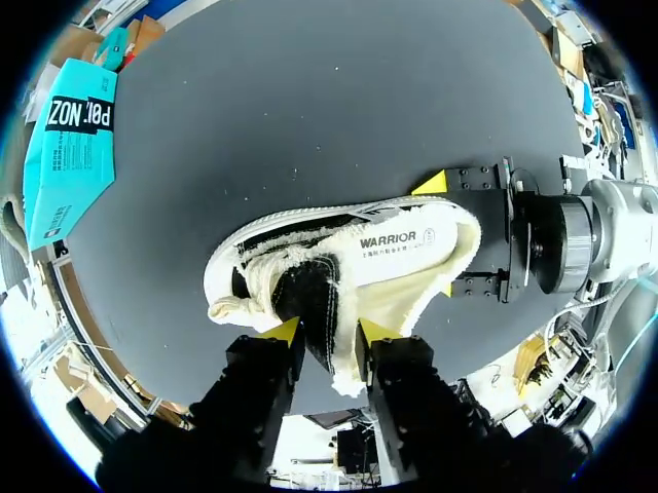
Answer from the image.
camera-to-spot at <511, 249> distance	13.7 cm.
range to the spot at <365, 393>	26.8 cm.
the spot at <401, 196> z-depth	19.9 cm.
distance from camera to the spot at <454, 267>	17.2 cm.
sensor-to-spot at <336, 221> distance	19.4 cm.
